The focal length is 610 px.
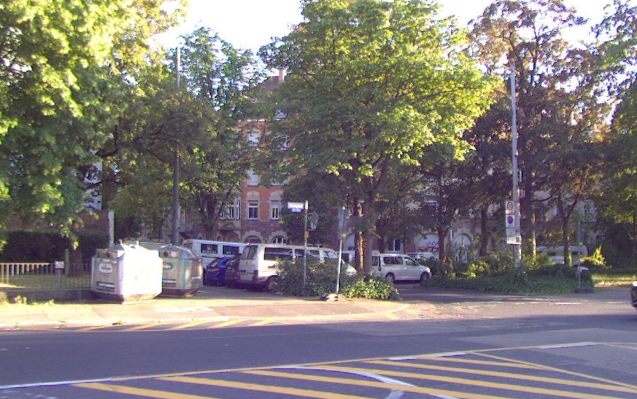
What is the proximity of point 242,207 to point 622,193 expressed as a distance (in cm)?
3970

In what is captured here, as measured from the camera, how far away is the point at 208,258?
98.4 ft

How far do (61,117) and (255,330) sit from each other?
10430 millimetres

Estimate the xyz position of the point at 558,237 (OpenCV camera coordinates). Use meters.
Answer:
(19.38, 3.07, 50.42)

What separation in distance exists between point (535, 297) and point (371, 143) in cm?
793

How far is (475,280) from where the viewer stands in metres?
29.4

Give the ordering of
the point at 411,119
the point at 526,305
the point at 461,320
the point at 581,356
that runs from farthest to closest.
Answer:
the point at 411,119 → the point at 526,305 → the point at 461,320 → the point at 581,356

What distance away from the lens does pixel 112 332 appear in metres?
11.1

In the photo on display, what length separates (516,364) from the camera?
791 cm

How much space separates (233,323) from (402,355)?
5597 millimetres

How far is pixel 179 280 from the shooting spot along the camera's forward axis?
19253 millimetres

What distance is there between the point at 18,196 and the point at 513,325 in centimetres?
1367

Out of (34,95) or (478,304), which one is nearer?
(34,95)

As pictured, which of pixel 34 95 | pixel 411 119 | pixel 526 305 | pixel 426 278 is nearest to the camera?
pixel 34 95

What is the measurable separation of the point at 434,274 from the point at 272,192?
34.4m

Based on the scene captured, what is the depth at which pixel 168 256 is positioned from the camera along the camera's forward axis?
19400 mm

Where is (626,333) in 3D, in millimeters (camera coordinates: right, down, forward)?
(5704, 2403, 11548)

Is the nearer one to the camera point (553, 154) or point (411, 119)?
point (411, 119)

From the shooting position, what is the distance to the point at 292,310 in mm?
16977

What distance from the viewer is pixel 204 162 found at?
3495 cm

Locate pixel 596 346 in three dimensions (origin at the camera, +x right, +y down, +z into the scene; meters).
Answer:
(4.41, 2.25, 9.83)

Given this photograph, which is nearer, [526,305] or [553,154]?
[526,305]

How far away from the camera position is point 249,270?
23.3m
